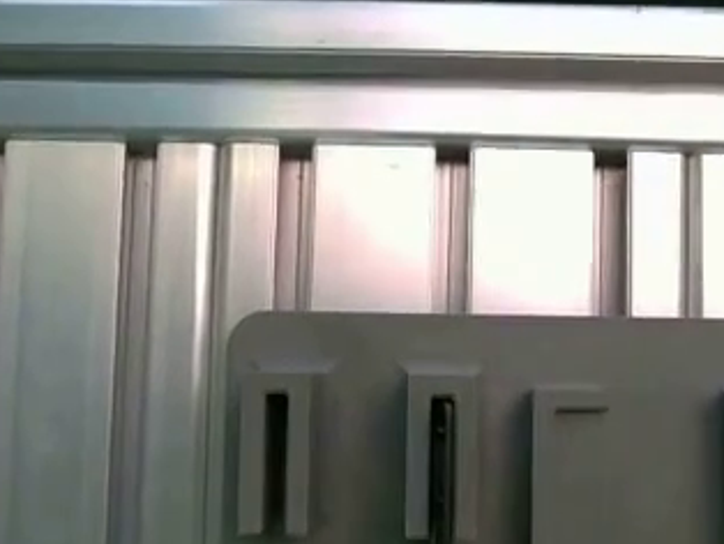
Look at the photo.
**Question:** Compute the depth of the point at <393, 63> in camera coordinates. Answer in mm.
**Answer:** roughly 236 millimeters

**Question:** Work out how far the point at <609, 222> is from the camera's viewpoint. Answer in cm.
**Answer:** roughly 23.1 centimeters

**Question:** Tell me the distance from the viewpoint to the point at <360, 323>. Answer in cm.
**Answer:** roughly 22.1 centimeters

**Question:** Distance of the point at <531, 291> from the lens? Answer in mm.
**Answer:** roughly 226 millimeters

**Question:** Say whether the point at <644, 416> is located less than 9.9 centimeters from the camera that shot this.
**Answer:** no

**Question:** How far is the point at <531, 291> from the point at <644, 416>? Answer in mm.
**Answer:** roughly 41 millimeters

